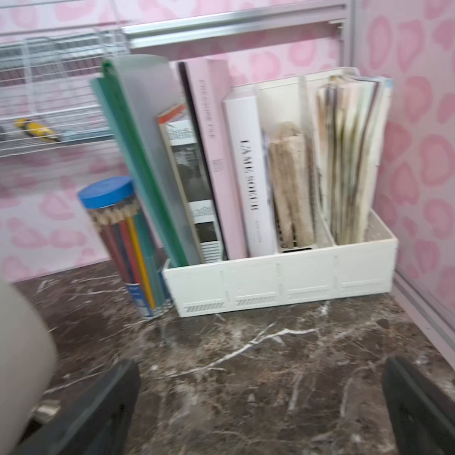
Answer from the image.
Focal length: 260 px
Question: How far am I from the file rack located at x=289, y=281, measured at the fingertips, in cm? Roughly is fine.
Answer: Approximately 28 cm

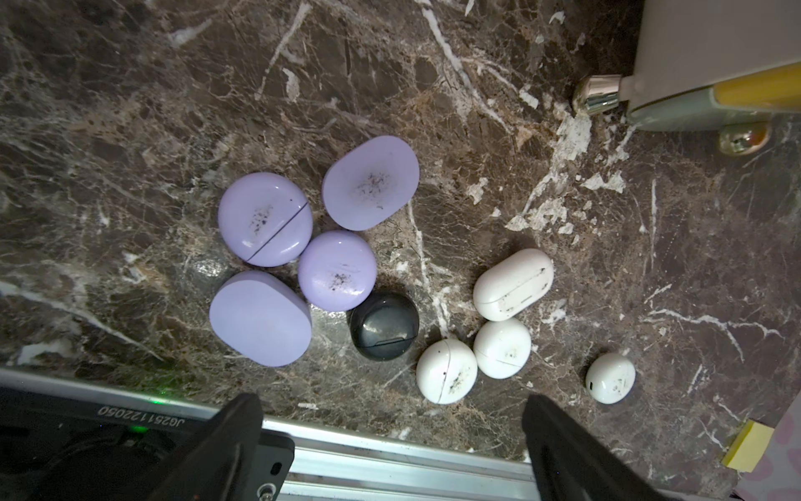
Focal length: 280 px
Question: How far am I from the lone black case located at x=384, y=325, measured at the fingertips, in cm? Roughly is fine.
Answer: Approximately 9 cm

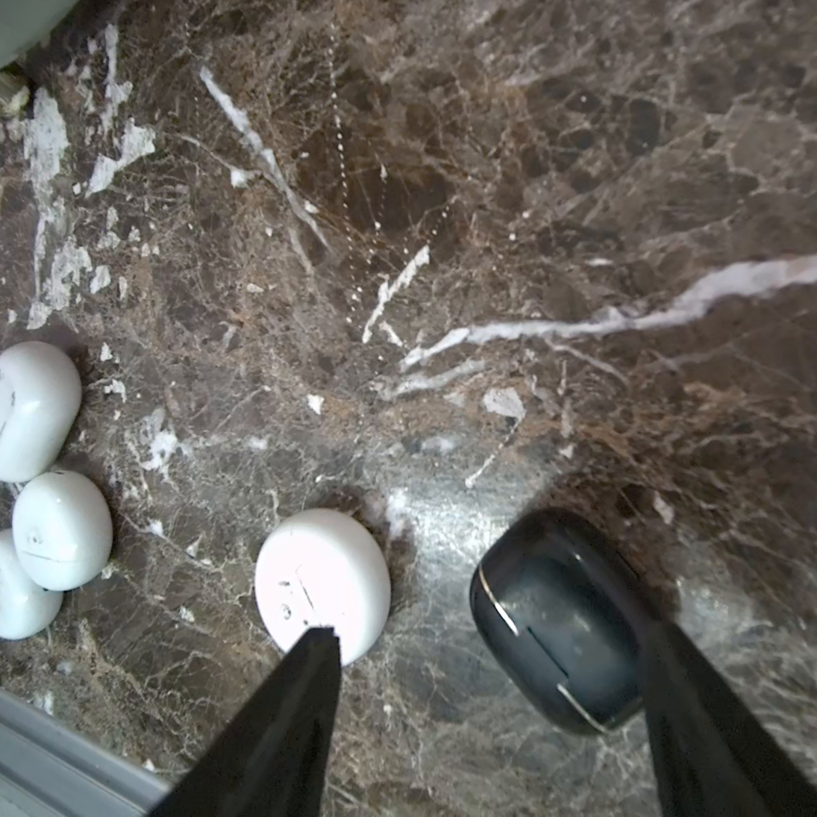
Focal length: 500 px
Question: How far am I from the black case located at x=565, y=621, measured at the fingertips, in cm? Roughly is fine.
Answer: Approximately 4 cm

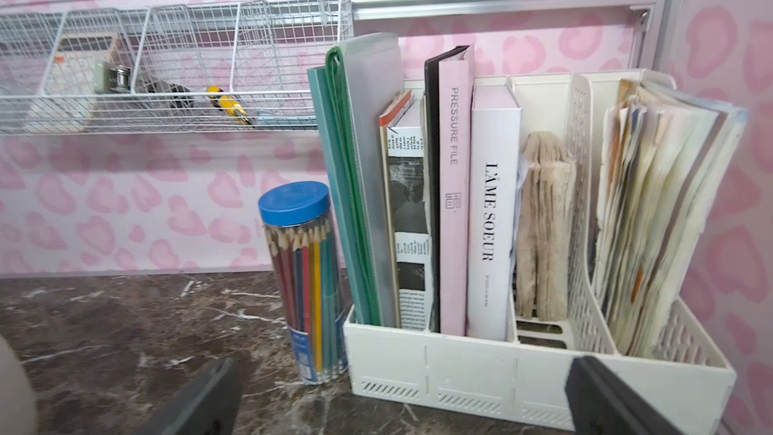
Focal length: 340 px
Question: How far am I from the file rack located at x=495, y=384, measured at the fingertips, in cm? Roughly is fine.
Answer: Approximately 27 cm

